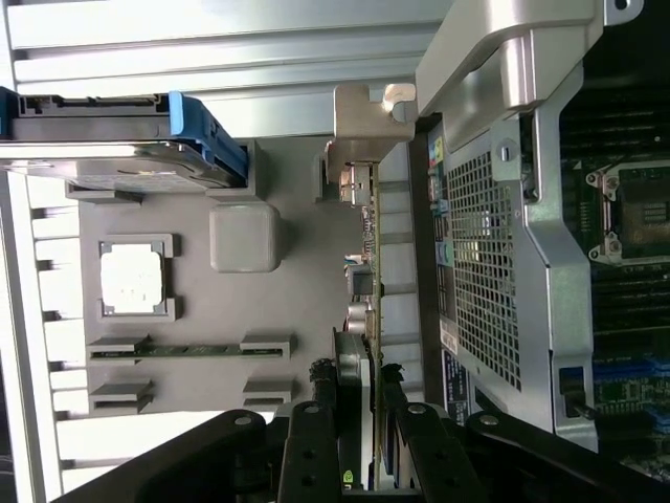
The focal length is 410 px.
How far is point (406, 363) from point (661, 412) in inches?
7.81

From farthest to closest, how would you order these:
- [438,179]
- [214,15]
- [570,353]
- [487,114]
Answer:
[214,15], [438,179], [487,114], [570,353]

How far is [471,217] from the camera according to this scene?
0.230 m

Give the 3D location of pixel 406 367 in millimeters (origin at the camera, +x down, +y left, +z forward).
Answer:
(87, -57, 325)

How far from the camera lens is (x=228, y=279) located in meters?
0.315

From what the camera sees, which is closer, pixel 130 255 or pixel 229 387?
pixel 130 255

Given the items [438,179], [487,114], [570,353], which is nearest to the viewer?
[570,353]

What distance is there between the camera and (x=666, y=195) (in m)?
0.303

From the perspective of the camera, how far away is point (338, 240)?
0.315 m

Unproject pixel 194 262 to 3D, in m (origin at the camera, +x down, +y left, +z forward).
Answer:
(0.005, 0.106, 0.313)

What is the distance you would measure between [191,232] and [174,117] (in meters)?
0.171

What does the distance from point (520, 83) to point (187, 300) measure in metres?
0.262

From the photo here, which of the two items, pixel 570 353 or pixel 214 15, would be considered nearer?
pixel 570 353

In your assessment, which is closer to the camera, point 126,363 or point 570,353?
point 570,353

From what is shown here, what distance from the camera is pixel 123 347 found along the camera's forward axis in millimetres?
291

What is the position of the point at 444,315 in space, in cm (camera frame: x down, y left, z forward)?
(4.3, -7.9, 29.6)

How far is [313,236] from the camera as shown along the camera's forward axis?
0.314m

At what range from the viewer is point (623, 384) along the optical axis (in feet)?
1.026

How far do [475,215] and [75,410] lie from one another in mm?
336

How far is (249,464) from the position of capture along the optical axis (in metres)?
0.093

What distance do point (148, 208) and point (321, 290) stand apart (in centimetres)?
14.5

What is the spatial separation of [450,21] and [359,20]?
0.141 metres

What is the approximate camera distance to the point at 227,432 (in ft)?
0.300
